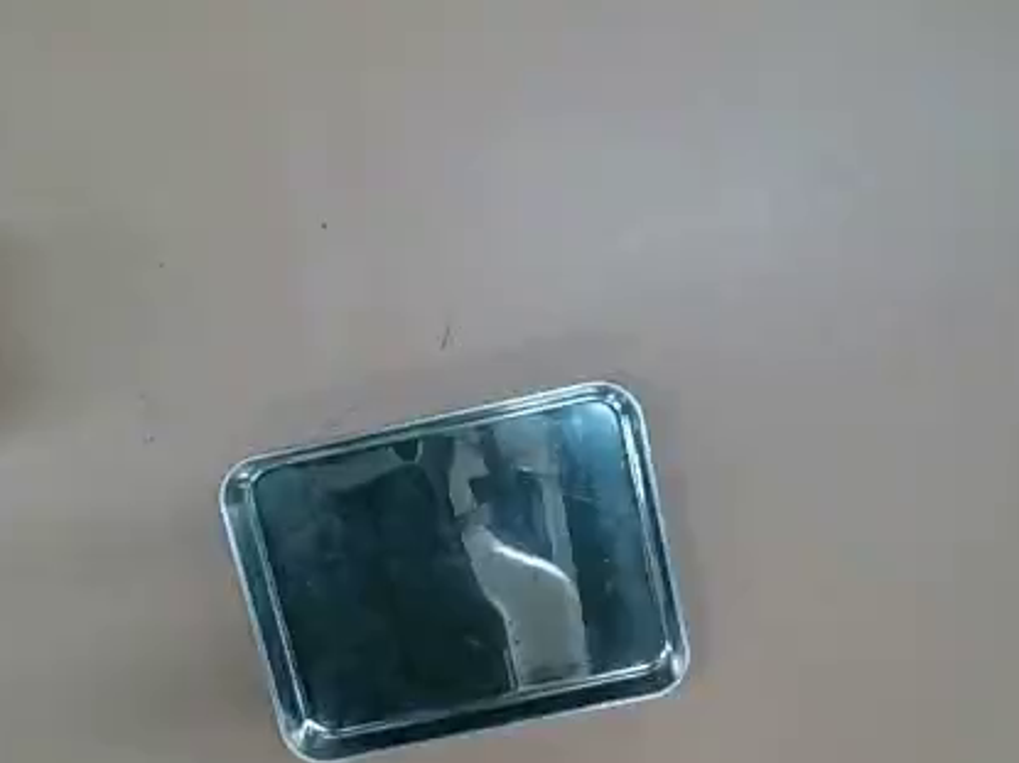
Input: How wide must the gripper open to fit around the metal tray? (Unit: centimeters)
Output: 26.6
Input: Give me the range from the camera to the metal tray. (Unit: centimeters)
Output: 60.1
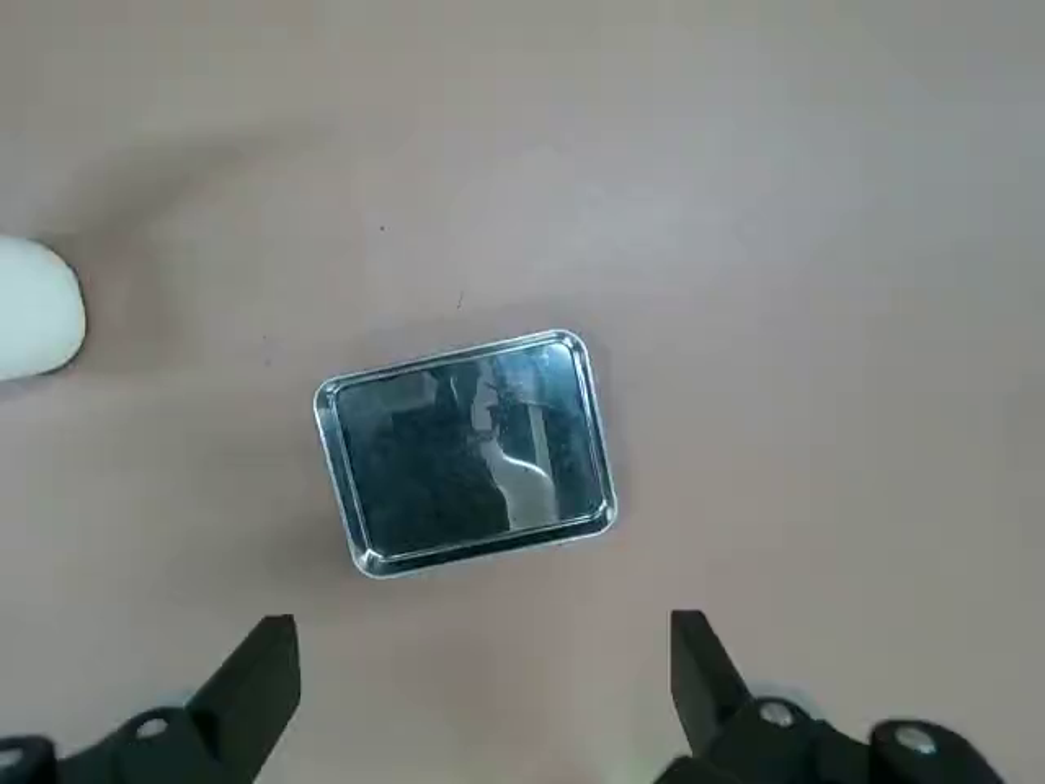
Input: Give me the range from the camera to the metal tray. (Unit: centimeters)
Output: 61.6
